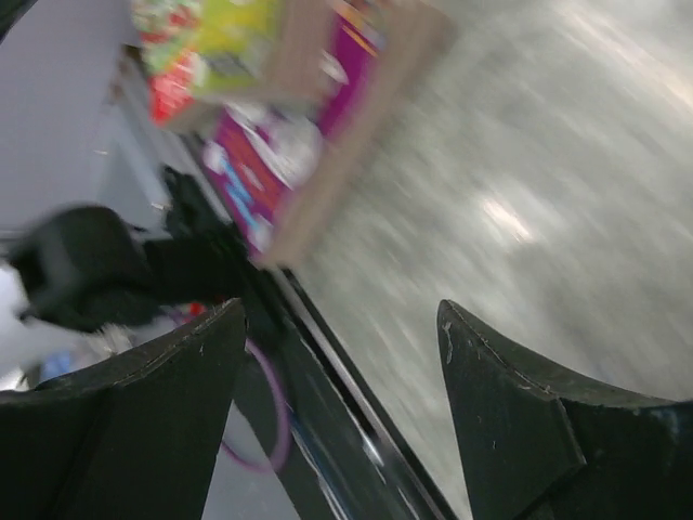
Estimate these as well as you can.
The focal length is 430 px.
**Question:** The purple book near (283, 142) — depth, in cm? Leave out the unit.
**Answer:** 29.3

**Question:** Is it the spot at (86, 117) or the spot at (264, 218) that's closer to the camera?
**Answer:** spot at (264, 218)

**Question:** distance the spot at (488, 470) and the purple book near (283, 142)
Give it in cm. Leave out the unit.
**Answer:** 25.0

